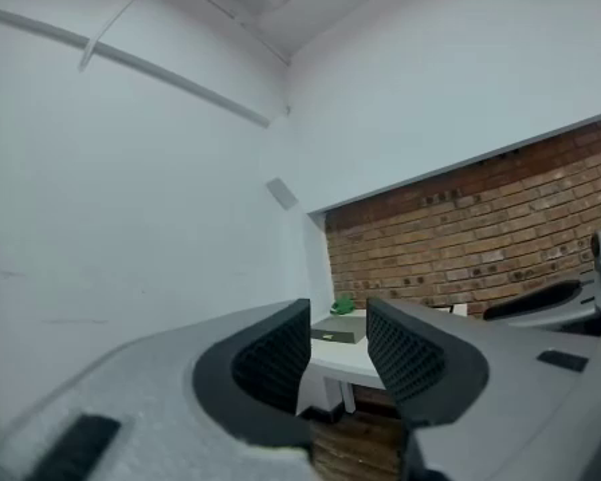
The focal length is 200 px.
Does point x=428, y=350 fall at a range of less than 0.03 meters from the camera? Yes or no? no
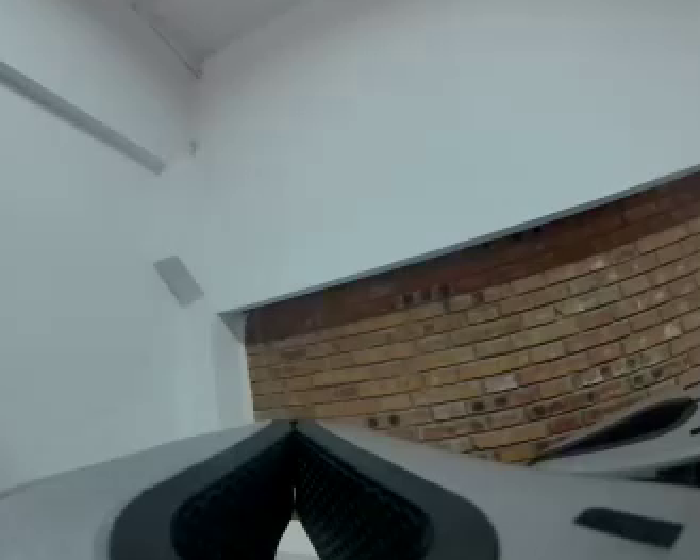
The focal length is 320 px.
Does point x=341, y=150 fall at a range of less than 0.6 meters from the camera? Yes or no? no
